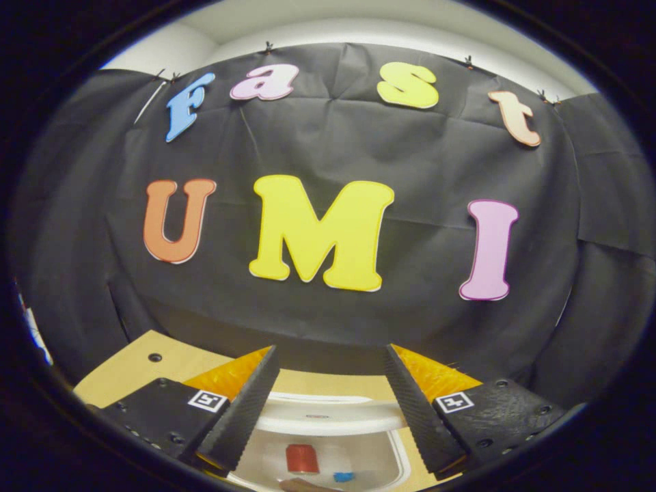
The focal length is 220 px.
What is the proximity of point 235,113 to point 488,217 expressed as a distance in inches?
32.48

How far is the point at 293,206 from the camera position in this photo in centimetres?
54.0

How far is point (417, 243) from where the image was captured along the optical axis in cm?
50.7

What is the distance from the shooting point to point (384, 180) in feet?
1.677

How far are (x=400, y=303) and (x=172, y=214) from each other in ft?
2.420

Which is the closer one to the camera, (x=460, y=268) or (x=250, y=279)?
(x=460, y=268)

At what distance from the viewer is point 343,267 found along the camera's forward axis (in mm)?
542

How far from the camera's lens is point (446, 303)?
1.638 feet

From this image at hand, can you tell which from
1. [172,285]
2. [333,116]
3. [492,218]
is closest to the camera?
[492,218]

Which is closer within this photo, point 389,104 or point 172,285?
point 389,104

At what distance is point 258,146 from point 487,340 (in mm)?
963

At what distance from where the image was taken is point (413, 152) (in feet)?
1.629

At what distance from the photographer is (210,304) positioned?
0.572 metres

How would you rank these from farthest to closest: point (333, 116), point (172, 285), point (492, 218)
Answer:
point (172, 285) > point (333, 116) > point (492, 218)

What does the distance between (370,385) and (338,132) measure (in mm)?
860

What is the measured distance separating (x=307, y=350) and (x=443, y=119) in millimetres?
869

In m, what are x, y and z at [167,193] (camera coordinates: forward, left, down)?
(0.554, 0.530, -0.199)

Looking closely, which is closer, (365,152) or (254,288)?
(365,152)

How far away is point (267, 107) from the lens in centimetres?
52.2

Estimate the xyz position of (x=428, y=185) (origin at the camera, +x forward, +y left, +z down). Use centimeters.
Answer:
(49.5, -25.2, -17.7)

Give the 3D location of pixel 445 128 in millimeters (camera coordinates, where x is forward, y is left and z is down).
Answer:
(471, -327, -384)

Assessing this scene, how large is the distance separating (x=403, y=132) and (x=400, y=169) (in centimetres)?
12.9

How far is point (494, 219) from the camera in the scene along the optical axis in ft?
1.474
